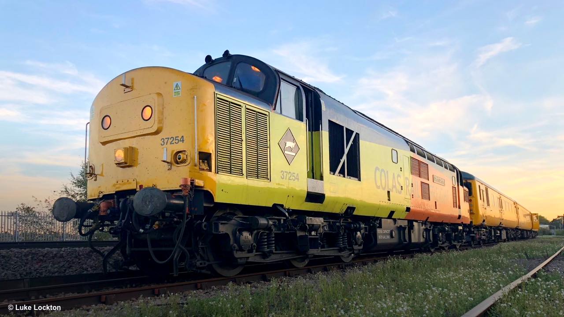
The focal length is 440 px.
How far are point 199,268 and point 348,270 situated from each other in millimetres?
3699

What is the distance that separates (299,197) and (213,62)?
10.1ft

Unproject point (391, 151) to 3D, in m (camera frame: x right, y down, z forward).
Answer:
(3.00, -0.20, 12.12)

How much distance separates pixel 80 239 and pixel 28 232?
1903mm

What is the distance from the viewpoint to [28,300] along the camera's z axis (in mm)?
5547

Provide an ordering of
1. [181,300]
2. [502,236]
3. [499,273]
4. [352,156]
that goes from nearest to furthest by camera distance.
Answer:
[181,300] < [499,273] < [352,156] < [502,236]

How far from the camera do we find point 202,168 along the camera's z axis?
6273mm

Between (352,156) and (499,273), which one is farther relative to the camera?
(352,156)

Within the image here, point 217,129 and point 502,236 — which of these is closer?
point 217,129

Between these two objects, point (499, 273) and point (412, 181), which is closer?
point (499, 273)

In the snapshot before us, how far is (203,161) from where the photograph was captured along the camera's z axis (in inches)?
249

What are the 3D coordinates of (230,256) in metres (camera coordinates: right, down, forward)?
(-0.81, 1.54, 6.91)

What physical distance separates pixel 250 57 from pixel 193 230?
3374mm

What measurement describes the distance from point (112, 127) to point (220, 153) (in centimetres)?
210

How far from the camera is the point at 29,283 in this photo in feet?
21.5

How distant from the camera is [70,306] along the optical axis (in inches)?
201

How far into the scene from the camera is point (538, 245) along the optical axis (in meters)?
20.9

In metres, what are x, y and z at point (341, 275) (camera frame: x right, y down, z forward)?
(1.15, 2.27, 8.51)

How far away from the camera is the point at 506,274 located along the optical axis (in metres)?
8.65

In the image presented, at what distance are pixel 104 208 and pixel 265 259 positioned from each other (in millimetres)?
2738

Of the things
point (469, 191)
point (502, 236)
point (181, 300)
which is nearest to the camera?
point (181, 300)

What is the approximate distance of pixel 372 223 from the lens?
10.9 meters

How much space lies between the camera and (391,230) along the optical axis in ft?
38.3
